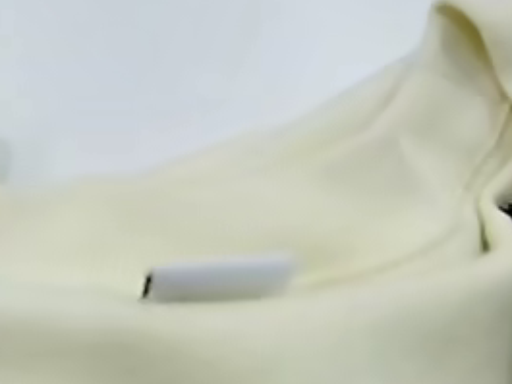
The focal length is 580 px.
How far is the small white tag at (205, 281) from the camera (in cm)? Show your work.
Physical span ≈ 2.2 cm
Opposite edges: (143, 286), (291, 275)
Apparent span = √((291 − 143)² + (286 − 275)²) = 148 px
Distance from the camera = focal length × physical span / apparent span = 580 × 2.2 / 148 = 8.6 cm
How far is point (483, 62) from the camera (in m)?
0.105
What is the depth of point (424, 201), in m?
0.093
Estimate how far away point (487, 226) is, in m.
0.086
